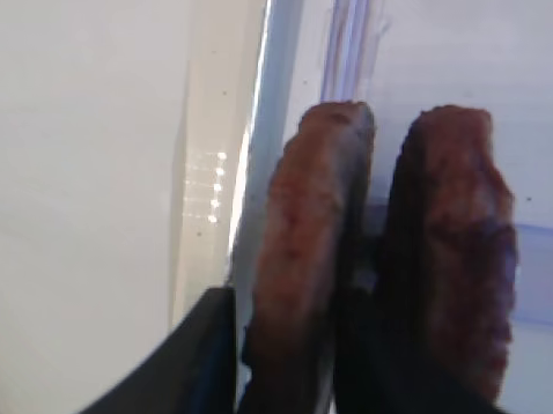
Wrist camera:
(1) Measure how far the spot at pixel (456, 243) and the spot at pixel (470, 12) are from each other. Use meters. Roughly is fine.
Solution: My estimate is 0.12 m.
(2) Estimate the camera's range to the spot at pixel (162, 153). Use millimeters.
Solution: Looks like 196 mm.
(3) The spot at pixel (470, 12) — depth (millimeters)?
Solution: Looks like 185 mm.
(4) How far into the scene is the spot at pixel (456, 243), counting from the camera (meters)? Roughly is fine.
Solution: Around 0.10 m.
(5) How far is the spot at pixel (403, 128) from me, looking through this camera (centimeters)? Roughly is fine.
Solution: About 19 cm.
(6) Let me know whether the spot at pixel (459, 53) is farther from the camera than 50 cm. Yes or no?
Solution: no
